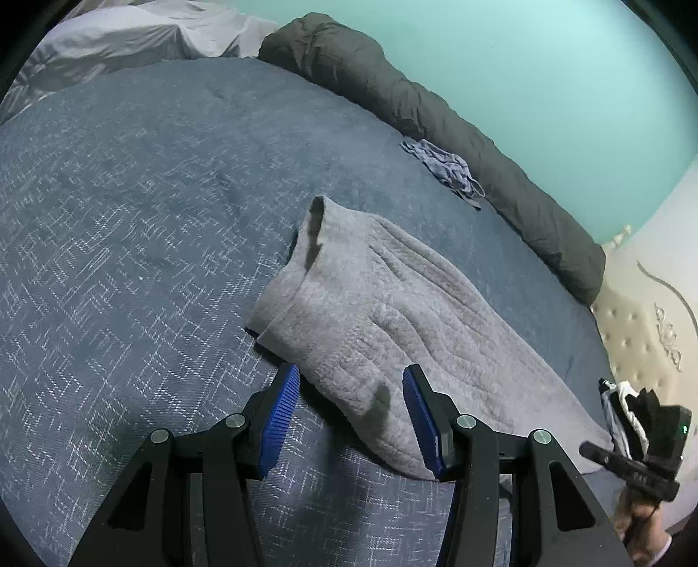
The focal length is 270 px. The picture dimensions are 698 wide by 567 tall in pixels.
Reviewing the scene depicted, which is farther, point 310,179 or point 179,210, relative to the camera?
point 310,179

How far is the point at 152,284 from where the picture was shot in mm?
128

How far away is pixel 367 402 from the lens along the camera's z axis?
5.42 inches

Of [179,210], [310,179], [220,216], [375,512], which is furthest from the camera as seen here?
[310,179]

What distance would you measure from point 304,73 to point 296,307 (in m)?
0.858

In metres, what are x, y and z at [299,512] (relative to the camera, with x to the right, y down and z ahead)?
(-0.026, 0.114, 0.103)

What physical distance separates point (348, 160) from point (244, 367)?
0.365m

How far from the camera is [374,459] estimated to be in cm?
14.7

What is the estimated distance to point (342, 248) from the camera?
0.585 feet

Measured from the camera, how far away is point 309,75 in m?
0.629

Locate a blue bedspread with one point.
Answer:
(130, 217)

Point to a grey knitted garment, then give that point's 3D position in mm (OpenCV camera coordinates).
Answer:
(392, 314), at (27, 13, 166)

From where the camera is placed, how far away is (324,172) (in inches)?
12.86

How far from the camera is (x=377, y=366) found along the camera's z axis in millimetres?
148

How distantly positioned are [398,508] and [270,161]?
349 millimetres

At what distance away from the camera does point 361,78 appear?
2.039ft

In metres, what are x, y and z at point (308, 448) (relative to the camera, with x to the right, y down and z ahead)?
(-0.023, 0.086, 0.130)

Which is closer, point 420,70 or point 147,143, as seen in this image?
point 147,143

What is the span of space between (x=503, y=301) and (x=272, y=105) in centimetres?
55.1
